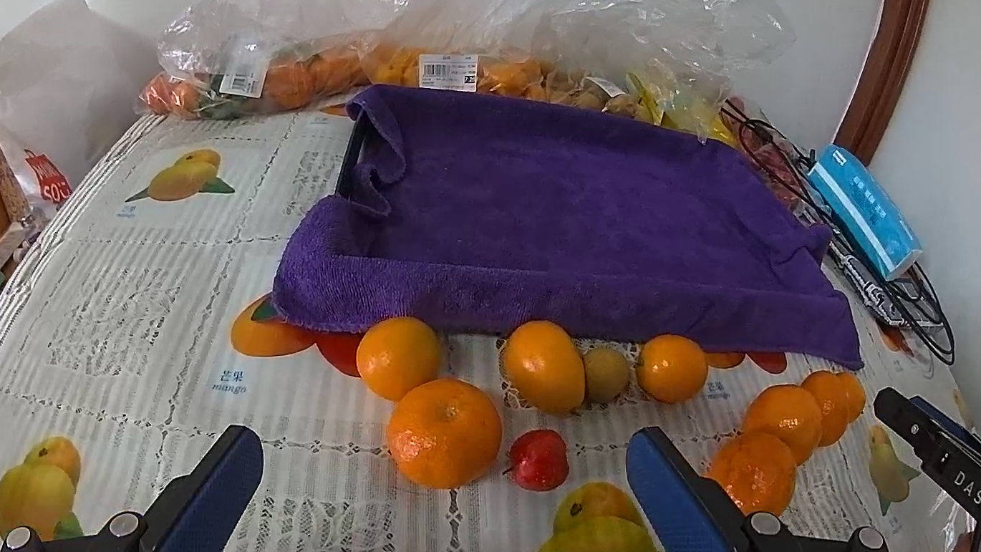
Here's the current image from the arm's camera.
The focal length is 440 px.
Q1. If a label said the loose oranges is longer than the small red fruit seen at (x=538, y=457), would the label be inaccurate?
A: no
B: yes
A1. A

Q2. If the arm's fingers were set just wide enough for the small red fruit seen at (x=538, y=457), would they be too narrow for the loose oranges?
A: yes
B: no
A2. A

